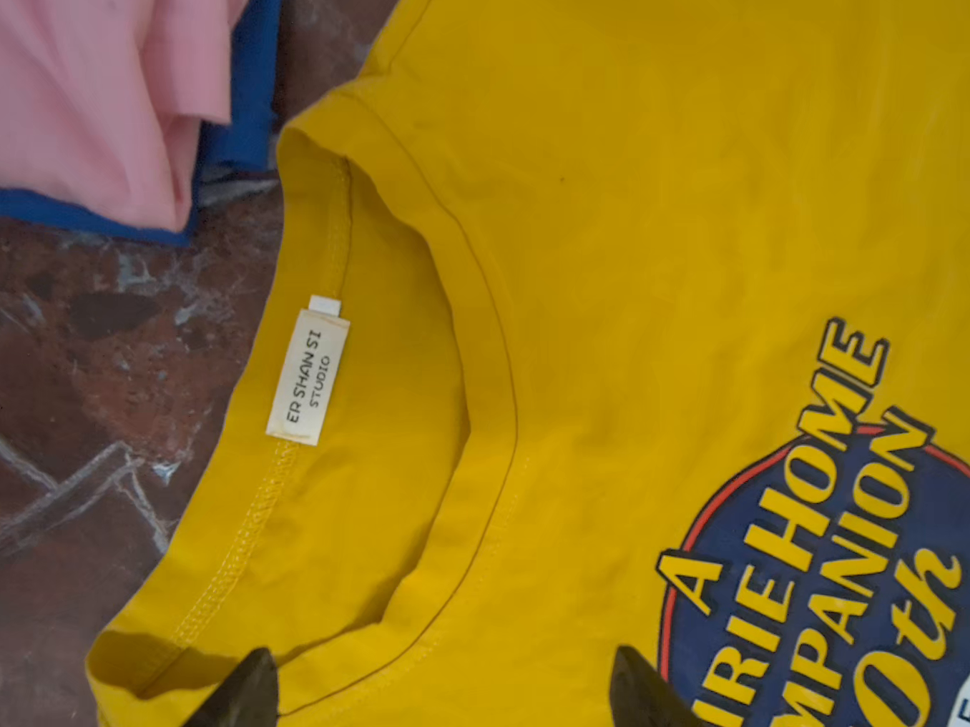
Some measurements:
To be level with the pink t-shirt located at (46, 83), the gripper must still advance 8.4 centimeters.
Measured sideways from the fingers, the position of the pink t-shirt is 10.0 centimeters to the left.
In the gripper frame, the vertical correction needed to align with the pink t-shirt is 10.1 centimeters up.
